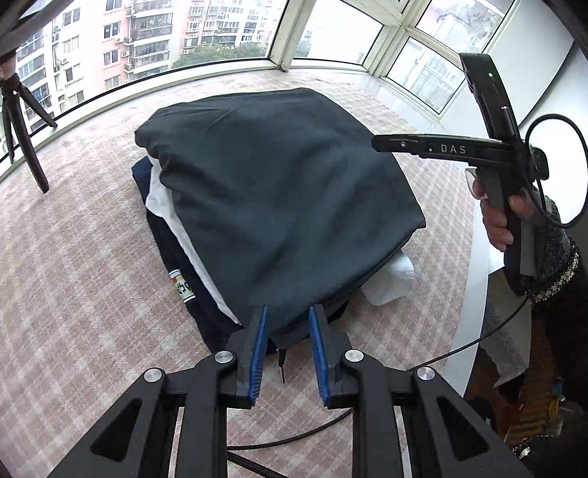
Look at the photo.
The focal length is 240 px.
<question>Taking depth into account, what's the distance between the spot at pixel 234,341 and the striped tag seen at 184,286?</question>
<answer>119 millimeters.</answer>
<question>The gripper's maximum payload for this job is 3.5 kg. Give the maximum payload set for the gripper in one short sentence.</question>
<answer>The gripper's maximum payload is 3.5 kg.</answer>
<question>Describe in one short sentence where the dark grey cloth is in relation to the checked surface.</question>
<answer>The dark grey cloth is in a pile of fabric on the checked surface.</answer>
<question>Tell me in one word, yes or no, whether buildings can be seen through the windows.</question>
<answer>Yes</answer>
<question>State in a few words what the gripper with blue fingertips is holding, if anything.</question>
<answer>Nothing, its fingers are open</answer>
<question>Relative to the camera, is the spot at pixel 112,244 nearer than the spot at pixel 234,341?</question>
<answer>Nope.</answer>
